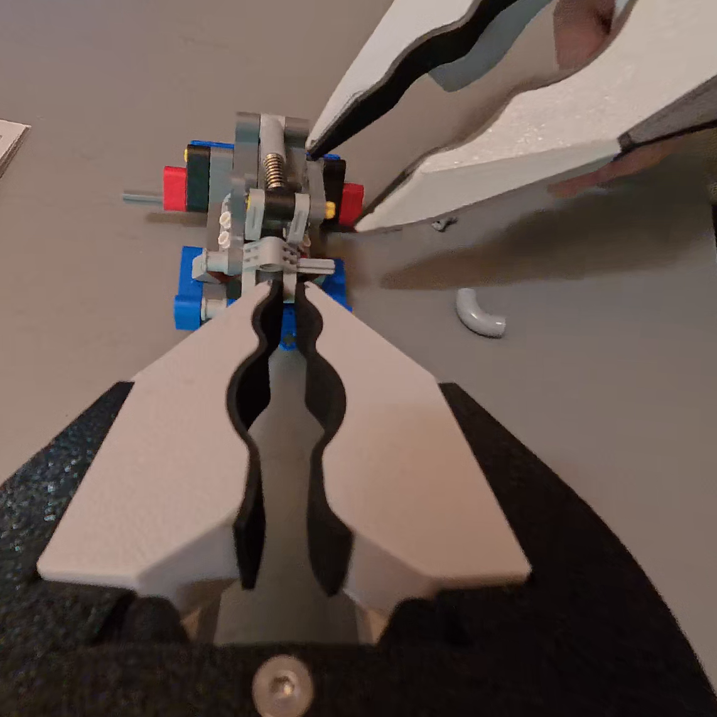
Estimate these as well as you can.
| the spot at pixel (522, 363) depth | 19 cm |
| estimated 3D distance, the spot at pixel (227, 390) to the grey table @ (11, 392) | 11 cm |
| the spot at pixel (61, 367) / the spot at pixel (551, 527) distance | 15 cm |
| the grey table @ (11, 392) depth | 15 cm |
